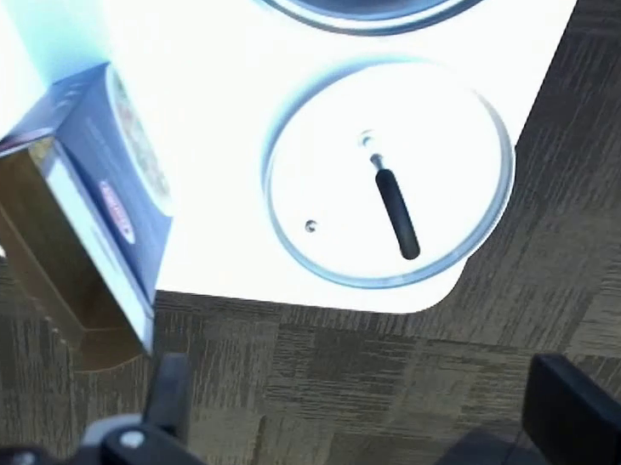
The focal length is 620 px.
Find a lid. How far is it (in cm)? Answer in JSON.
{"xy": [404, 214], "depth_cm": 34.9}
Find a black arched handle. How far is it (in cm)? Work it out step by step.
Location: (385, 178)
Edges: (381, 168), (414, 258)
Span in the image = √((414 - 381)² + (258 - 168)²) = 96 px
Real span ≈ 5.5 cm
Distance from the camera = focal length · real span / span in the image = 620 · 5.5 / 96 = 35.5 cm
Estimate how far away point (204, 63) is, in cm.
38.4
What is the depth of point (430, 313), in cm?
124.8
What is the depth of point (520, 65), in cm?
38.0
